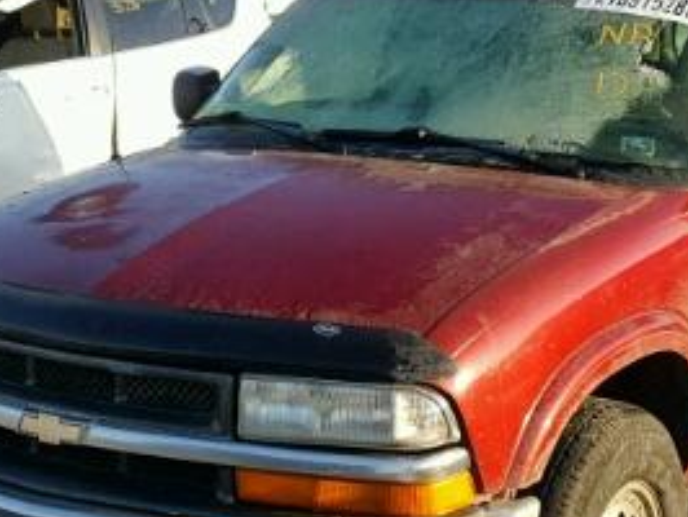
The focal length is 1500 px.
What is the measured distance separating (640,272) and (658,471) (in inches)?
18.6

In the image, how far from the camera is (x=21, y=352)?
10.7 ft

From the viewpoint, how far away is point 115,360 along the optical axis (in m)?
3.10

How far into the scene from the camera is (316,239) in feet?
11.0

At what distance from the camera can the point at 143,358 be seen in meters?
3.07

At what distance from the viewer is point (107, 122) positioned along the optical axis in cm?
778

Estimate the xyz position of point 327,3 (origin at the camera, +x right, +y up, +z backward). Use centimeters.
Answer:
(-5, 81, -479)

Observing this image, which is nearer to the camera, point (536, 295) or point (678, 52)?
point (536, 295)

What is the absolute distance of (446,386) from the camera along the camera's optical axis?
292cm

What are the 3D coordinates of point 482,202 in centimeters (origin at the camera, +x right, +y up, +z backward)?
(33, 13, -357)

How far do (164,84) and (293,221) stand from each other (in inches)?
188

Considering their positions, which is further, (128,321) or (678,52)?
(678,52)

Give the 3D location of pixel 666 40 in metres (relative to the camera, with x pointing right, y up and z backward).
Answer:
(0.89, 0.60, -4.11)

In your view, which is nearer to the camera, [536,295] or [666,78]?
[536,295]

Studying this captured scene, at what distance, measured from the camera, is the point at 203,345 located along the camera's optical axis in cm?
302

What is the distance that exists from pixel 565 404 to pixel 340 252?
587 millimetres

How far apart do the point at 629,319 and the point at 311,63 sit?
1.58m

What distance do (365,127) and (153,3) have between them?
4.34m

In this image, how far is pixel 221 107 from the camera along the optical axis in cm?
465

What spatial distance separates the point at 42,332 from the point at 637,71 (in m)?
1.80

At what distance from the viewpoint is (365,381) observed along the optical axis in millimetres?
2926
